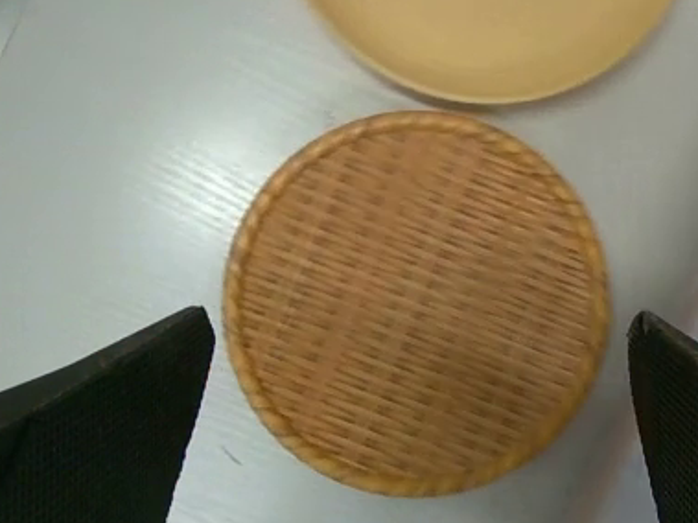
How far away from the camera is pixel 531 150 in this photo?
1.090ft

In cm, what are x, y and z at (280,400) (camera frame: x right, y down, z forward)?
(-3.0, 6.4, 34.2)

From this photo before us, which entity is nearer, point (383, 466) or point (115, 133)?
point (383, 466)

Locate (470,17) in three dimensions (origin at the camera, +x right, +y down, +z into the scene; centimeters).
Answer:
(6.0, -12.1, 35.0)

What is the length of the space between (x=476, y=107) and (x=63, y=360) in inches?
9.19

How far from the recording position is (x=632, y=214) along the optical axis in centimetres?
34.8

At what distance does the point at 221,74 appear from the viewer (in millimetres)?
361

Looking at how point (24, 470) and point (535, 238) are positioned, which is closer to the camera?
point (24, 470)

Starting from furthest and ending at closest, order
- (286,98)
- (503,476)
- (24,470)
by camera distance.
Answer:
(286,98)
(503,476)
(24,470)

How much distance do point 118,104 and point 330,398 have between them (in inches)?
6.89

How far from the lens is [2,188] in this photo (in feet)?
1.206

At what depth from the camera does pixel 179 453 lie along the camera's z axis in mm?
138

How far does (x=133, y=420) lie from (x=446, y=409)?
0.799ft

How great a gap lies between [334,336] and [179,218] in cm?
9.4

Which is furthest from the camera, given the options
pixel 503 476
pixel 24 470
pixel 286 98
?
pixel 286 98

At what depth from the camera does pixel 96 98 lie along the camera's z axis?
1.196ft

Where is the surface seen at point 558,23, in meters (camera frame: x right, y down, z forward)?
(0.104, -0.119, 0.346)

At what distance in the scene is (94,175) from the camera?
365 millimetres

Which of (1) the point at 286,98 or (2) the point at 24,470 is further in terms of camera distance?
(1) the point at 286,98

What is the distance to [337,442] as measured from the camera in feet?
1.120

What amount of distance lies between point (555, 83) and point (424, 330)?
0.133 meters

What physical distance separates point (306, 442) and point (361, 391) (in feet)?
0.112

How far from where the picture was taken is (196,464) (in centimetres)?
36.2
